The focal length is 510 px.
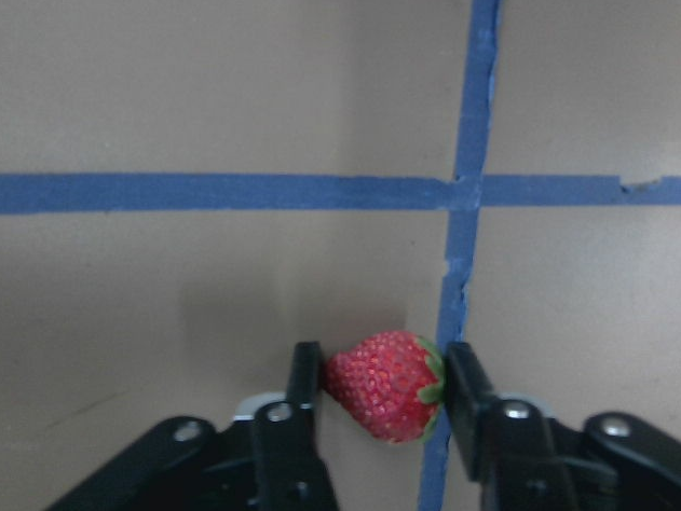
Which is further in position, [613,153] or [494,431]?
[613,153]

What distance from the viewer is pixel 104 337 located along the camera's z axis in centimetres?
13.9

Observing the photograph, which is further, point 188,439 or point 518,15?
point 518,15

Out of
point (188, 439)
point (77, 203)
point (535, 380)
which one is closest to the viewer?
point (188, 439)

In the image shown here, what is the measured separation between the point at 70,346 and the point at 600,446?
5.15 inches

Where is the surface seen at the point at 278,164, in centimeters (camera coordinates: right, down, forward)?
(-1.7, -2.5, 13.6)

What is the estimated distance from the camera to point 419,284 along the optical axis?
15.6cm

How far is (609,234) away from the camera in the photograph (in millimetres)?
168

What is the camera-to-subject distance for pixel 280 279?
0.146 meters

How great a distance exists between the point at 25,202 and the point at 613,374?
7.80 inches

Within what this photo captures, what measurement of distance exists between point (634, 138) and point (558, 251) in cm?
4.3

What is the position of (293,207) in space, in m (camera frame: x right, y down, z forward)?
(-0.013, -0.013, 0.141)

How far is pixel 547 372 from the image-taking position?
0.179 metres

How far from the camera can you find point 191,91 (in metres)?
0.126

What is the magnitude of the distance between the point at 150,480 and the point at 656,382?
0.611 feet

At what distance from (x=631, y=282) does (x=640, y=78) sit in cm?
6.9

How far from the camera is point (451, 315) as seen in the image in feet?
0.533

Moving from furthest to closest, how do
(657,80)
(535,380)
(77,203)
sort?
1. (535,380)
2. (657,80)
3. (77,203)

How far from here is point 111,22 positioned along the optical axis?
11.8cm

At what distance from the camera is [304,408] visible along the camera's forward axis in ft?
0.387

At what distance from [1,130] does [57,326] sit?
0.051 metres

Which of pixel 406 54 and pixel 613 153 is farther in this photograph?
pixel 613 153

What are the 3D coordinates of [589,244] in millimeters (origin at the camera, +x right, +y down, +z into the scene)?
(83, -4, 167)
